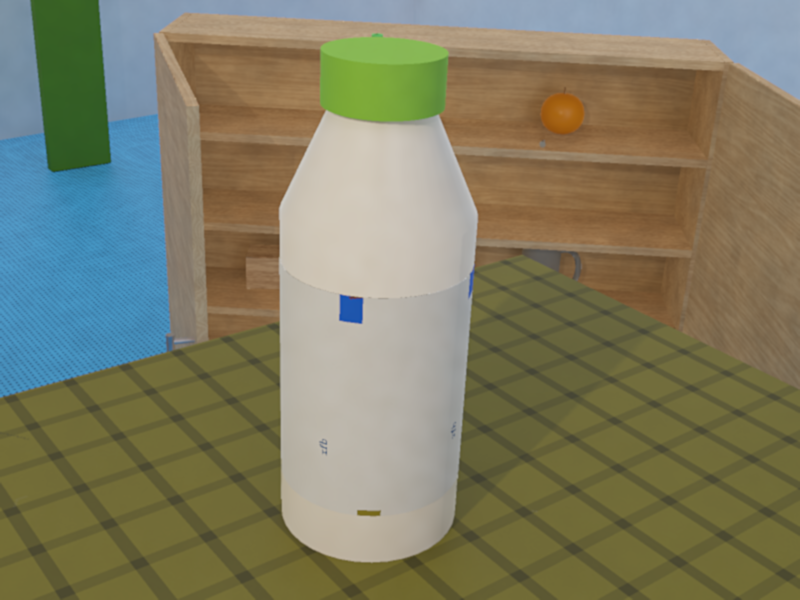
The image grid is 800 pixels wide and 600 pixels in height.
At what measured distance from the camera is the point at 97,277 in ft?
8.31

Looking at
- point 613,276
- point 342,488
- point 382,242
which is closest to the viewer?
point 382,242

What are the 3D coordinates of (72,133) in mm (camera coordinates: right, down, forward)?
(-999, -508, 3205)

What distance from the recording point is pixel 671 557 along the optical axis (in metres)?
0.29

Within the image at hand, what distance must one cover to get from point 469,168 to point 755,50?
6.664 feet

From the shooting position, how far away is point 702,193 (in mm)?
1594

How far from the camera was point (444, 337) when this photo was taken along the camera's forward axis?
259 mm

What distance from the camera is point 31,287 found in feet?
8.09

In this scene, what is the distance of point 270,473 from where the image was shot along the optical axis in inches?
12.37

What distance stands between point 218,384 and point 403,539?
10.9cm

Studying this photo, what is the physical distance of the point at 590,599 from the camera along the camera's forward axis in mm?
270

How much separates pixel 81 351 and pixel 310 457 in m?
2.03

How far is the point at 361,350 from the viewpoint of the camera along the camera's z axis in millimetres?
252

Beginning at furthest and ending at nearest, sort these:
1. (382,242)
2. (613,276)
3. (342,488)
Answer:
(613,276), (342,488), (382,242)

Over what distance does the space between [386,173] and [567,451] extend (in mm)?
132

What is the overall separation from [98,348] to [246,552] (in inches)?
79.48

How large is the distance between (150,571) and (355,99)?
13.3 cm

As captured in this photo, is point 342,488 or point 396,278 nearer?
point 396,278

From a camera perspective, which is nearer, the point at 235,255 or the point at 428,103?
the point at 428,103

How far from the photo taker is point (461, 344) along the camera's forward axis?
26.7 cm

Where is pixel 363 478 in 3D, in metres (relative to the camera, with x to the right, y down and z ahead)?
(-0.009, 0.046, 0.268)

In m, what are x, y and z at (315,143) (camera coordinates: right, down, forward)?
(-0.020, -0.037, 0.251)

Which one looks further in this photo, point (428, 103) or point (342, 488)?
point (342, 488)
